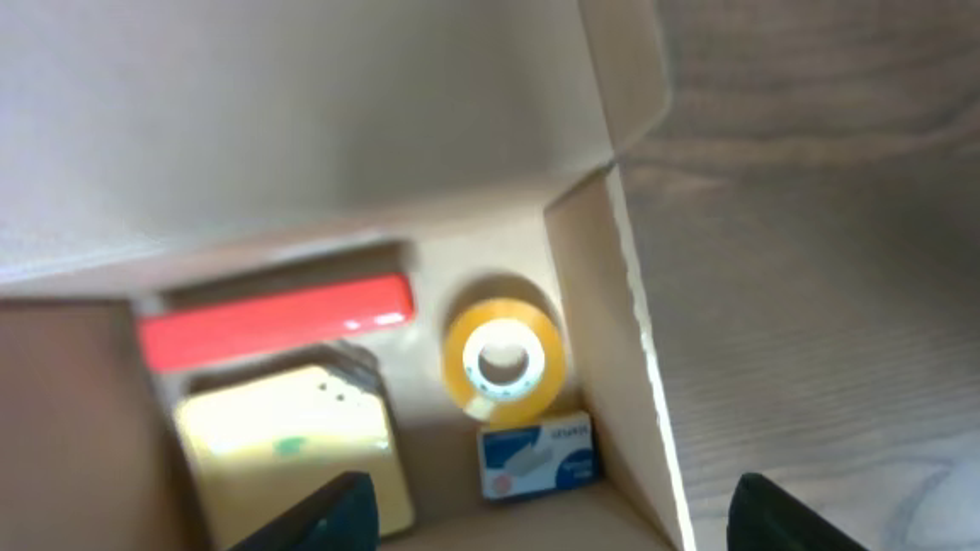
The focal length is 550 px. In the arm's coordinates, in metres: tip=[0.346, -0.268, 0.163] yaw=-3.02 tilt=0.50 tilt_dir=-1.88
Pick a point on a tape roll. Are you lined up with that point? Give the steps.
Tape roll: at (501, 322)
Going straight down, the gripper lands at: (467, 378)
Gap right in the image ≈ 0.014 m
Gap up in the image ≈ 0.025 m
Image right, in the arm's axes = (cos(yaw), sin(yaw)) = (cos(-3.02), sin(-3.02)) = (-0.993, -0.121)
Image up, in the arm's axes = (-sin(yaw), cos(yaw)) = (0.121, -0.993)
Move = gap right × image right + gap up × image up = 0.014 × (-0.993, -0.121) + 0.025 × (0.121, -0.993) = (-0.011, -0.027) m
New position = tip + move = (0.346, -0.268) + (-0.011, -0.027) = (0.335, -0.295) m
Length of the move = √((-0.011)² + (-0.027)²) = 0.029 m
Lined up (within 0.02 m)? 0.029 ≥ 0.02, so no
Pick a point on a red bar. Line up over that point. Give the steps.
Red bar: at (191, 339)
Going straight down, the gripper lands at: (467, 378)
Gap right in the image ≈ -0.106 m
Gap up in the image ≈ 0.019 m
Image right, in the arm's axes = (cos(yaw), sin(yaw)) = (cos(-3.02), sin(-3.02)) = (-0.993, -0.121)
Image up, in the arm's axes = (-sin(yaw), cos(yaw)) = (0.121, -0.993)
Move = gap right × image right + gap up × image up = -0.106 × (-0.993, -0.121) + 0.019 × (0.121, -0.993) = (0.108, -0.006) m
New position = tip + move = (0.346, -0.268) + (0.108, -0.006) = (0.454, -0.274) m
Length of the move = √(0.108² + (-0.006)²) = 0.108 m
Lined up already (within 0.02 m)? 0.108 ≥ 0.02, so no
